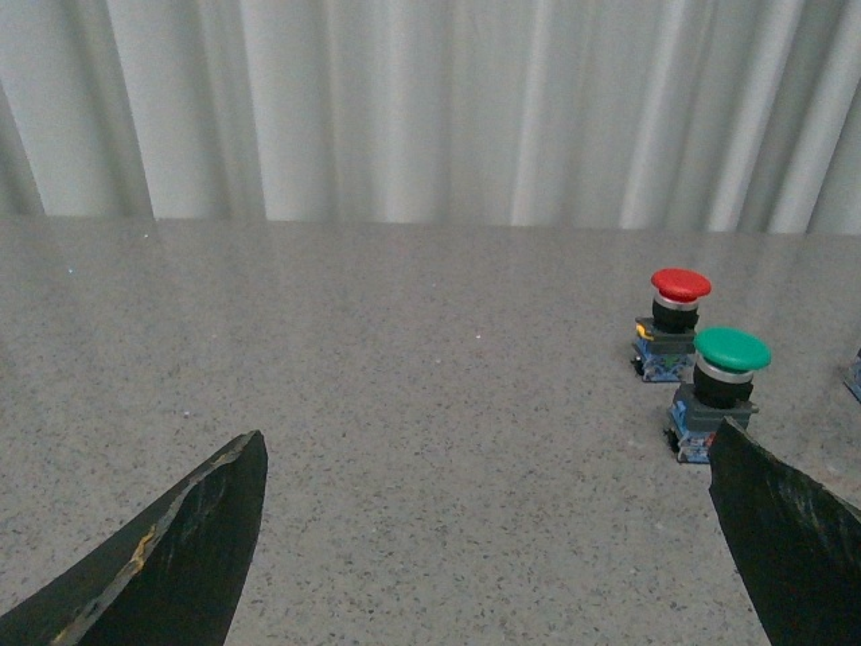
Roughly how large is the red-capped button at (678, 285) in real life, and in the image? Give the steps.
Physical size ≈ 3.7 cm
Opposite edges: (654, 285), (710, 285)
Size in the image = 710 − 654 = 56 px
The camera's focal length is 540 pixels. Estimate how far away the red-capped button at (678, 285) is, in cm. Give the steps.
Depth = focal length × physical size ÷ size in the image = 540 × 3.7 ÷ 56 = 35.7 cm
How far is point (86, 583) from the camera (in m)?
0.063
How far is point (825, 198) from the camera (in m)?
0.664
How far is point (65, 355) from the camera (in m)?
0.406
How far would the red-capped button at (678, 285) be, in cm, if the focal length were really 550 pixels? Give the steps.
Depth = focal length × physical size ÷ size in the image = 550 × 3.7 ÷ 56 = 36.3 cm
